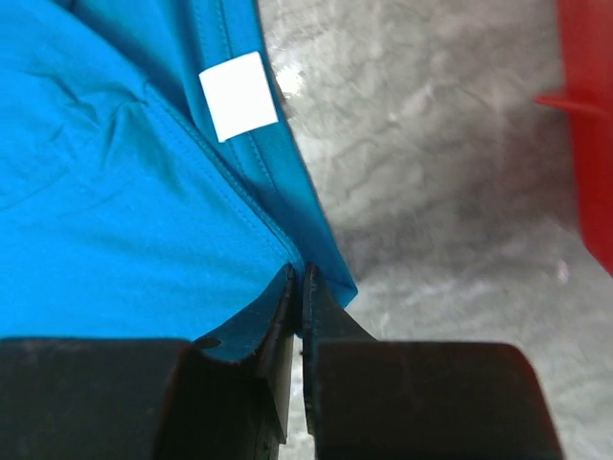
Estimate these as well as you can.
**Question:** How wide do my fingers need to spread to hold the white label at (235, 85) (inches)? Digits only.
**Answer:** 0.9

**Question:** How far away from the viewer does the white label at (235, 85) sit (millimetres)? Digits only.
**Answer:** 135

